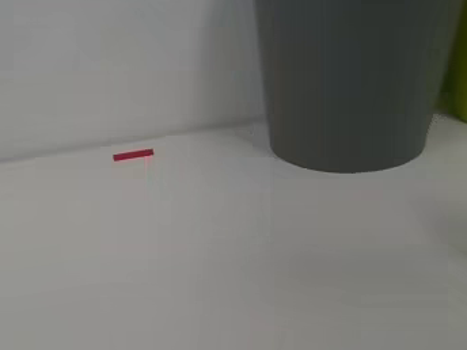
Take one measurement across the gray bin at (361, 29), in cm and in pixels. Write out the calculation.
Real size ≈ 17.1 cm
Edges: (259, 41), (460, 19)
Size in the image = √((460 - 259)² + (41 - 19)²) = 202 px
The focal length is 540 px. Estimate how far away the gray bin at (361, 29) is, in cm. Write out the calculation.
Depth = focal length · real size / size in the image = 540 · 17.1 / 202 = 45.7 cm
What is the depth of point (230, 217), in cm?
46.0
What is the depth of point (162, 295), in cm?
37.9
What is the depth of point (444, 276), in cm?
36.3
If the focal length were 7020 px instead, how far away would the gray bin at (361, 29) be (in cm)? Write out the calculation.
Depth = focal length · real size / size in the image = 7020 · 17.1 / 202 = 594.3 cm
